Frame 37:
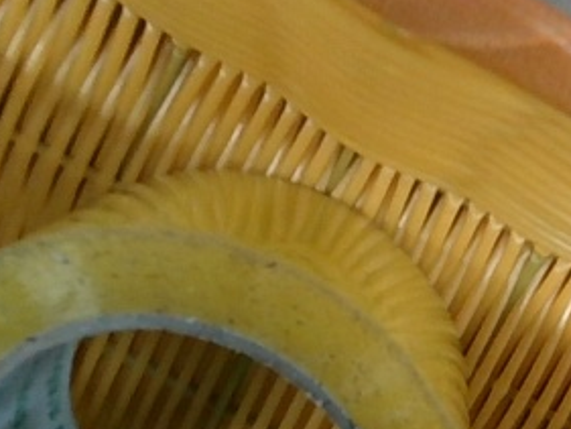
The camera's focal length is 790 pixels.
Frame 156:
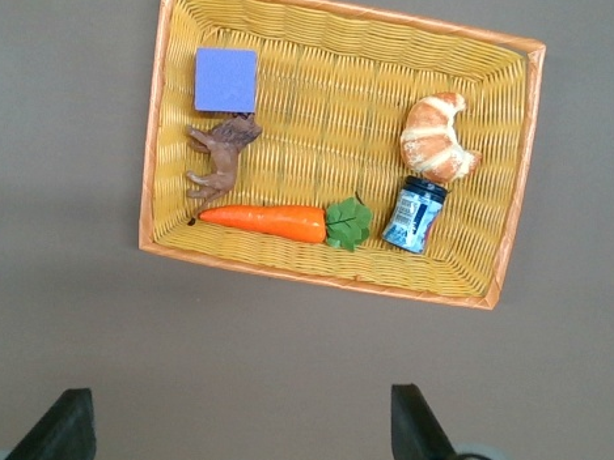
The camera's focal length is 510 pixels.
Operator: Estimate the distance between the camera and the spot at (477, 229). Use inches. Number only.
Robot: 23.0
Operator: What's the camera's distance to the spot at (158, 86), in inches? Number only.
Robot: 19.3
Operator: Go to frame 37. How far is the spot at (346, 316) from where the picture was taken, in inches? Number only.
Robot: 5.0
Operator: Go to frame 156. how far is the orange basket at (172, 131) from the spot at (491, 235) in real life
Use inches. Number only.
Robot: 14.4
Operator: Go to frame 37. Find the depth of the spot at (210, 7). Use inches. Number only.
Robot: 5.3
